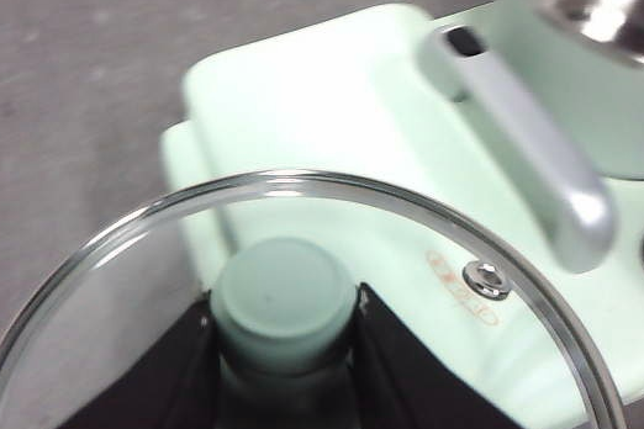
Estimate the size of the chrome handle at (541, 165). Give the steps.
Actual size ≈ 13.5 cm
Endpoints: (441, 27), (605, 253)
Size in pixels = √((605 - 441)² + (253 - 27)²) = 279 px
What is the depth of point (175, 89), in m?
0.453
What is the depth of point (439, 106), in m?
0.311
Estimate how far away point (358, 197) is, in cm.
18.4
